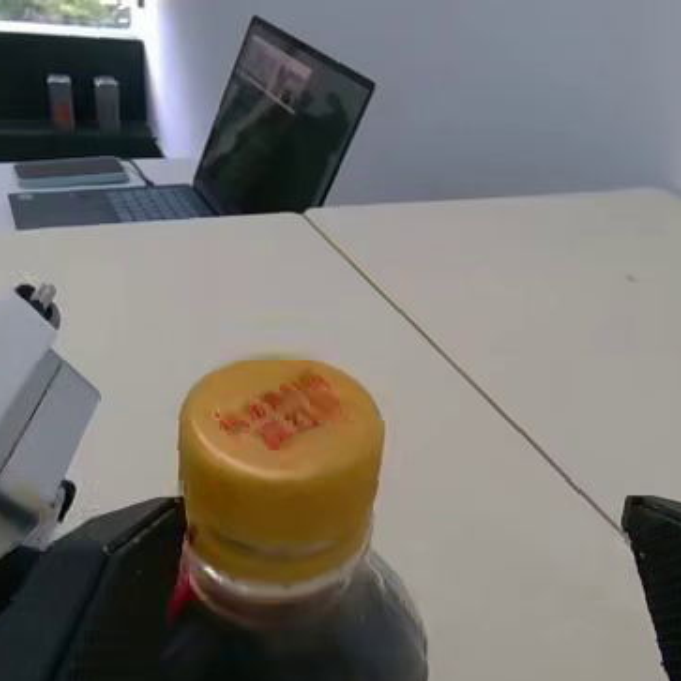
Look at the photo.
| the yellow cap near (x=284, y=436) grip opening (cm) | 2.7 |
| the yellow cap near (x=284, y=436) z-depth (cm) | 9.9 |
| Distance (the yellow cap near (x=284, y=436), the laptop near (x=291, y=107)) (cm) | 87.2 |
